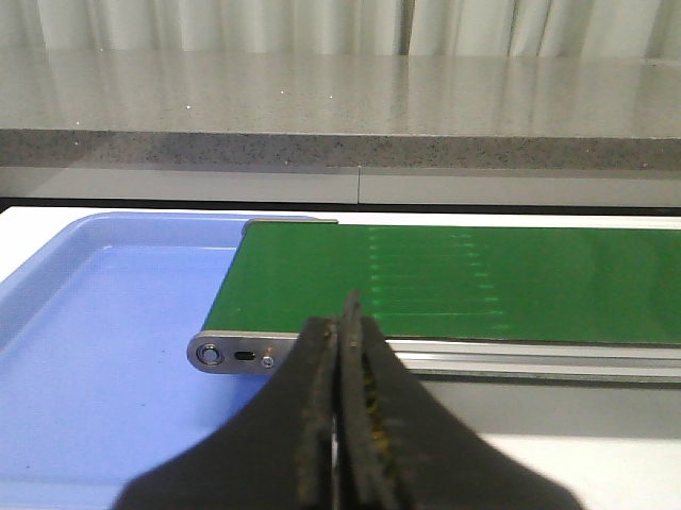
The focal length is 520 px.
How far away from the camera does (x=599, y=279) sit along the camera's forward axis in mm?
362

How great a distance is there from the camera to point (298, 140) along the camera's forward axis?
1.929 feet

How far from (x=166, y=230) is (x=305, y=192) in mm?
172

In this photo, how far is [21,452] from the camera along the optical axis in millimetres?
308

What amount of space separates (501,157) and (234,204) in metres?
0.320

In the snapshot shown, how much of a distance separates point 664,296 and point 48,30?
1.221m

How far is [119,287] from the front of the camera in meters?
0.467

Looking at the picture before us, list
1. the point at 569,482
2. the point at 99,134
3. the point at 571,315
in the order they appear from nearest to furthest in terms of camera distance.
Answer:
the point at 569,482, the point at 571,315, the point at 99,134

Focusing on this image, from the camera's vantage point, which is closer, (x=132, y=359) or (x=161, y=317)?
(x=132, y=359)

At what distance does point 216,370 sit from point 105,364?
0.119m

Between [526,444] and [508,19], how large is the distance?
3.225 feet

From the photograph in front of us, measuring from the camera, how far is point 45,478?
294 mm

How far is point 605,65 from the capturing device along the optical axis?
100.8 centimetres

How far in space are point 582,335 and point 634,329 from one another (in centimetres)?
3.4

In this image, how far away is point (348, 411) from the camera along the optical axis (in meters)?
0.086

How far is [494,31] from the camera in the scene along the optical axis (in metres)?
1.099

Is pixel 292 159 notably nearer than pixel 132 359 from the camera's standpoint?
No

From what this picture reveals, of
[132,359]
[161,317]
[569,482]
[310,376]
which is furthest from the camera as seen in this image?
[161,317]

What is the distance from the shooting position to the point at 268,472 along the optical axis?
0.061m

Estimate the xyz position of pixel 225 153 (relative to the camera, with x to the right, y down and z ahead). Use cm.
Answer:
(-13.3, -8.9, 59.7)

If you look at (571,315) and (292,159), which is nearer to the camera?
(571,315)

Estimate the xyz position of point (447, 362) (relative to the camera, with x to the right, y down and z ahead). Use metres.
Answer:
(0.061, 0.076, 0.302)

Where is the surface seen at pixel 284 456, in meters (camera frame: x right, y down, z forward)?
(-0.007, 0.028, 0.065)
